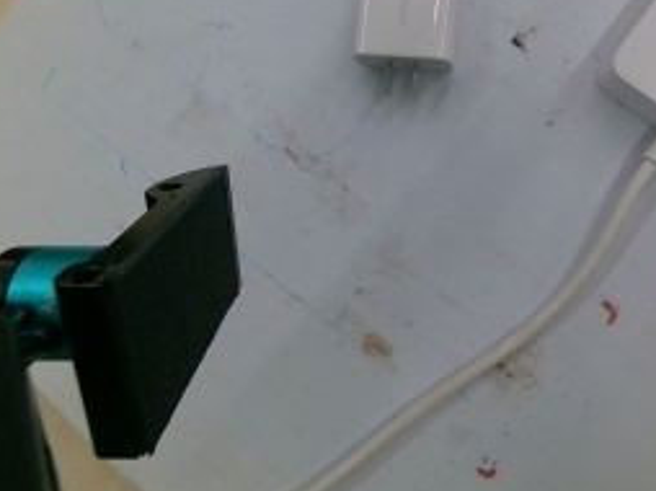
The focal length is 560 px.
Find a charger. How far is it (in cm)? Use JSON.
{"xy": [404, 34], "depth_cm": 25.3}
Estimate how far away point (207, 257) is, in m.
0.10
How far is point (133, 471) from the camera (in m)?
0.29
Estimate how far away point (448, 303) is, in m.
0.27
